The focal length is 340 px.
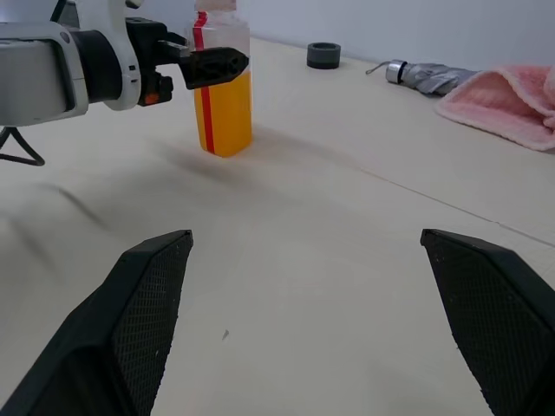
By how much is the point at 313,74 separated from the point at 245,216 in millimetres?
428

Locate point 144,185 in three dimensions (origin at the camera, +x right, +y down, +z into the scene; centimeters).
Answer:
(-13.3, -2.5, 34.8)

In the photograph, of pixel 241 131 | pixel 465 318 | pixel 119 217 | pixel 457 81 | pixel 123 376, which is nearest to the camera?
pixel 123 376

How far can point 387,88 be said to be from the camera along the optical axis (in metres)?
0.57

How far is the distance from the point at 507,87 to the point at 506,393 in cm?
53.0

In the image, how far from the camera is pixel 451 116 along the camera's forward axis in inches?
18.63

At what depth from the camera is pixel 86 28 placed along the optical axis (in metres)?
0.26

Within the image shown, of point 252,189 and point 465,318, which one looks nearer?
point 465,318

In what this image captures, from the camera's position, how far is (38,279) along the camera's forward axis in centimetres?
25.2

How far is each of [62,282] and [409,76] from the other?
1.848ft

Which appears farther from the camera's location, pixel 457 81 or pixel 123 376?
pixel 457 81

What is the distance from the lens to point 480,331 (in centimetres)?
7.5

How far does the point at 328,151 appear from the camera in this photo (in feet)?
1.32

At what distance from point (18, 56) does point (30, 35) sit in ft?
0.06

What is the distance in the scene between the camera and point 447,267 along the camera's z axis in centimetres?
9.0

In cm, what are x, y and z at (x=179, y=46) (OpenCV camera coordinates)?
(-7.9, -13.6, 28.1)

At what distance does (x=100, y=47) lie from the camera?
247 millimetres

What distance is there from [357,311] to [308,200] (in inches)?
5.02

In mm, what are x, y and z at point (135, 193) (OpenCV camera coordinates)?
(-138, -15, 337)

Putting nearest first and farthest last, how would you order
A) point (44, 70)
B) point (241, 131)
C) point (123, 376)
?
point (123, 376), point (44, 70), point (241, 131)

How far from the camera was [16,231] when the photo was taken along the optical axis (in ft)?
0.96

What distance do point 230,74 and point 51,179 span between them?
220mm
